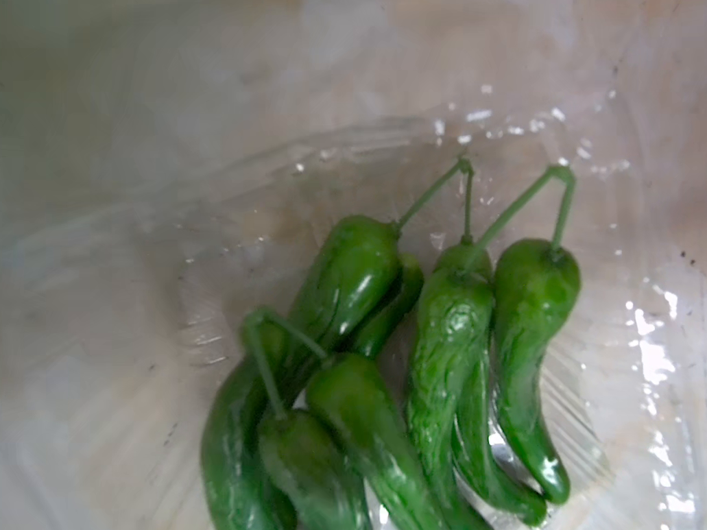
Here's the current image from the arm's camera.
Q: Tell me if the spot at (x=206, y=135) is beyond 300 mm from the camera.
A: no
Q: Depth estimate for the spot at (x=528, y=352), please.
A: 114 mm
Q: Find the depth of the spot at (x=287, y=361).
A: 117 mm
